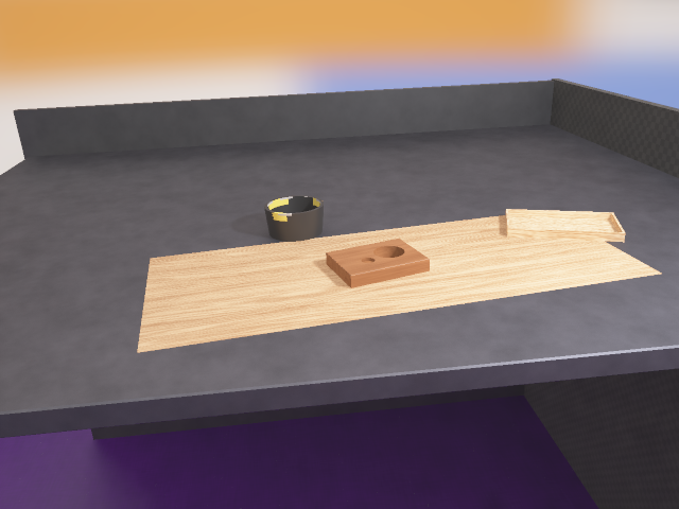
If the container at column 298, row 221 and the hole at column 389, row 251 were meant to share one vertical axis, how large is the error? About 0.199 meters.
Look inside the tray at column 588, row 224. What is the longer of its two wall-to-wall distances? About 0.159 meters.
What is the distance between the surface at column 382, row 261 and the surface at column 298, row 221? About 0.176 meters.
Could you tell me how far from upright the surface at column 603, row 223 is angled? About 88°.
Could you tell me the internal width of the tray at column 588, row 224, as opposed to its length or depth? About 0.087 meters.
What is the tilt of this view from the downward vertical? About 67°.
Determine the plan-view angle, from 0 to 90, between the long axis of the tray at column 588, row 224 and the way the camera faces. About 77°.
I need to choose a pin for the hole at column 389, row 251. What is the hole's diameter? About 0.043 meters.
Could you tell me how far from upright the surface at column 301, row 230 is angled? About 6°.
